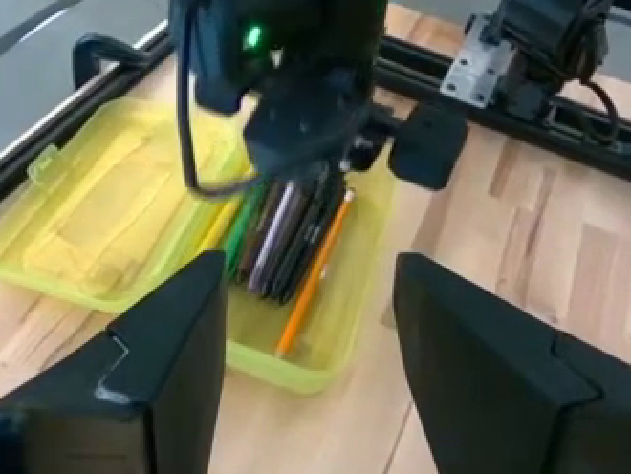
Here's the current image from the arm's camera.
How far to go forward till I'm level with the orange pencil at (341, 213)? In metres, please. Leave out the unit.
0.390

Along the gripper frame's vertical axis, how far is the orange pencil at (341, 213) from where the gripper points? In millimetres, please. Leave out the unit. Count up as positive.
-160

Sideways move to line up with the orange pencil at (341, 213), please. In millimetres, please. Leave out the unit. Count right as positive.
61

